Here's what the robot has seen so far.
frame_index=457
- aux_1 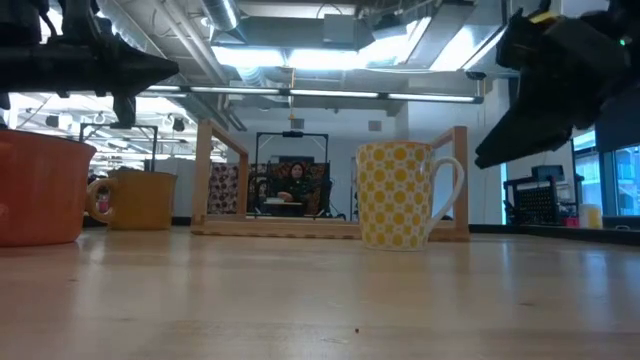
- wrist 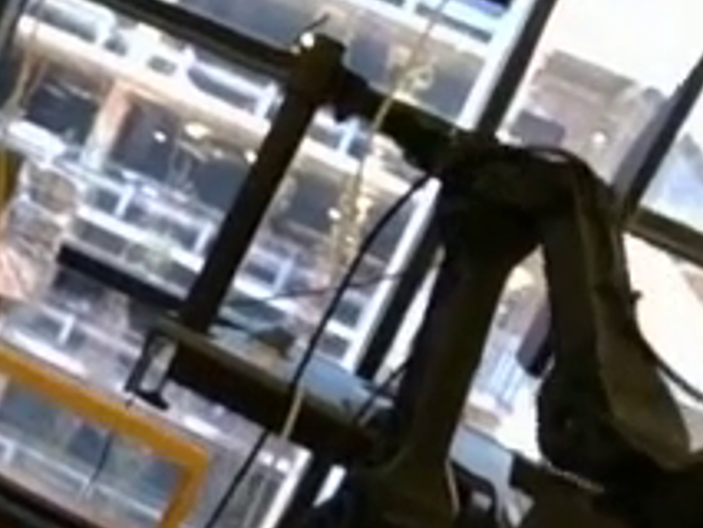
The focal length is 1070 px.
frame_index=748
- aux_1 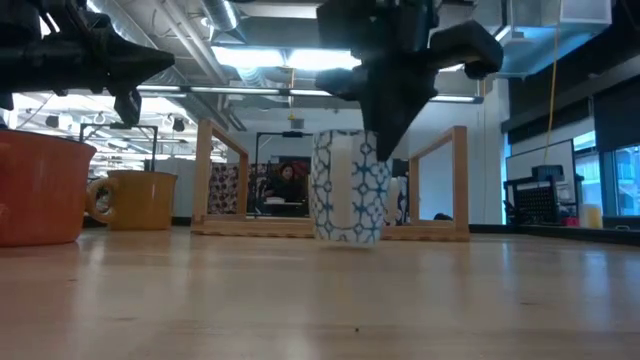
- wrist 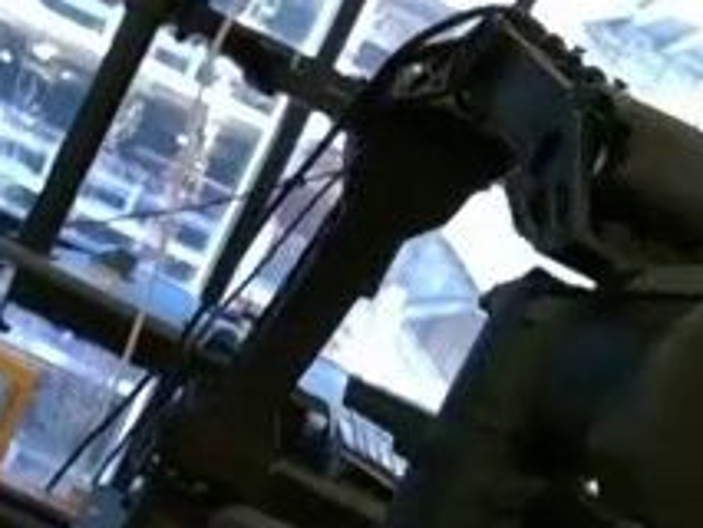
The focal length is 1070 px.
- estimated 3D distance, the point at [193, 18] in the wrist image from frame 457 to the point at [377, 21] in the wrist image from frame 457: 0.54 metres
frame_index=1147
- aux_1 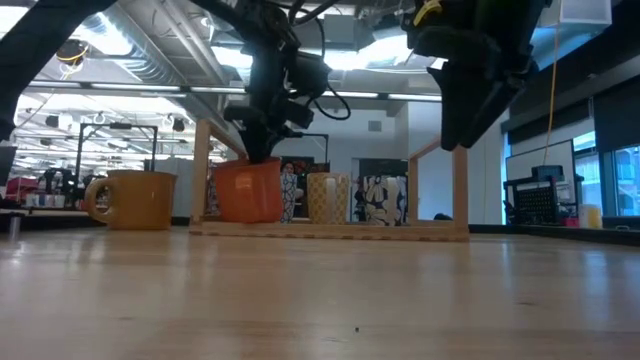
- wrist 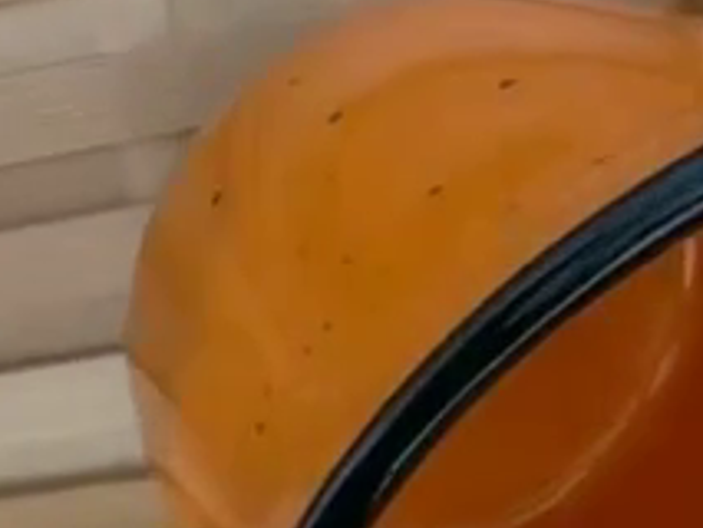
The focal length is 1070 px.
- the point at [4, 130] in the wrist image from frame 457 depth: 3.26 metres
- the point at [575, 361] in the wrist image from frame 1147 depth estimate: 0.17 metres
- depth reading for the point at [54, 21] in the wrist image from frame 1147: 0.18 metres
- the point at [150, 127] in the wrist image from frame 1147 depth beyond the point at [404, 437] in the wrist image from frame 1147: 0.11 metres
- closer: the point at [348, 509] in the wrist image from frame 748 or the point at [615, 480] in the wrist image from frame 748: the point at [615, 480] in the wrist image from frame 748
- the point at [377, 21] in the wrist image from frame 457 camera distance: 3.29 metres
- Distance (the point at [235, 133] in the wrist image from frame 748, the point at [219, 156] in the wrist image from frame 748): 0.08 metres
